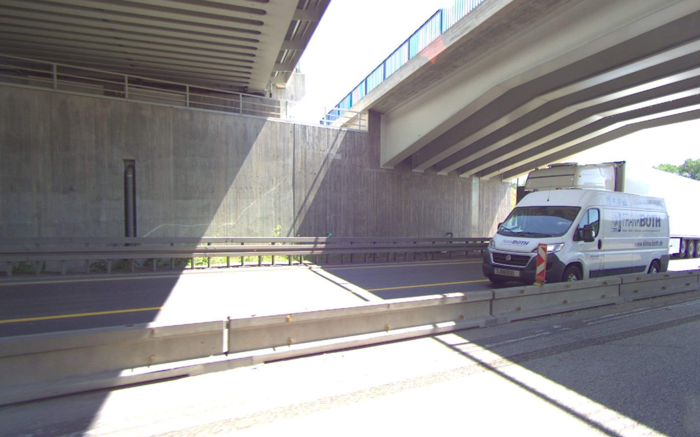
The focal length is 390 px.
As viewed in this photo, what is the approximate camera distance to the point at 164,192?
50.6ft

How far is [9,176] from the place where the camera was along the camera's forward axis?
12.9 m

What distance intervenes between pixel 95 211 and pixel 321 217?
9392 mm

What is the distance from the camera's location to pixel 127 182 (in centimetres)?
1478

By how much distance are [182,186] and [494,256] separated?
39.9ft

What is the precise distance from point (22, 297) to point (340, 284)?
5.89 metres

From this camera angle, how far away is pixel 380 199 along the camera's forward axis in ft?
69.5

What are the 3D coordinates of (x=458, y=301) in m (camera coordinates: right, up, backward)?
(1.58, -1.16, -5.73)

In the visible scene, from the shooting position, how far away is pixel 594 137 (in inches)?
798

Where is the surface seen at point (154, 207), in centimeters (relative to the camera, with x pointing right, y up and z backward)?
(-764, 42, -1527)

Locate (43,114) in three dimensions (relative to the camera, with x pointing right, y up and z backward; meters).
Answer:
(-10.47, 3.42, -13.33)

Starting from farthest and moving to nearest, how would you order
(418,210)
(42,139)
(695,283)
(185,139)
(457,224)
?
(457,224) → (418,210) → (185,139) → (42,139) → (695,283)

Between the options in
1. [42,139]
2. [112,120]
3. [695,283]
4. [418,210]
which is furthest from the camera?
[418,210]

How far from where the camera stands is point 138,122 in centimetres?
1492

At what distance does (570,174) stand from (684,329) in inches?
403

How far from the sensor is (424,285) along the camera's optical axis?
9048 mm

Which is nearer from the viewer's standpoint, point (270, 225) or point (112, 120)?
point (112, 120)

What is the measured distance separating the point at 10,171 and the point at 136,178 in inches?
146

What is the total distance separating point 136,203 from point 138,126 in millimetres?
2806

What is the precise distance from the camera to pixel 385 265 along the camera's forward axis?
12872 millimetres

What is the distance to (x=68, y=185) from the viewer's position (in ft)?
44.9

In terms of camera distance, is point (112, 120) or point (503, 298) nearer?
point (503, 298)
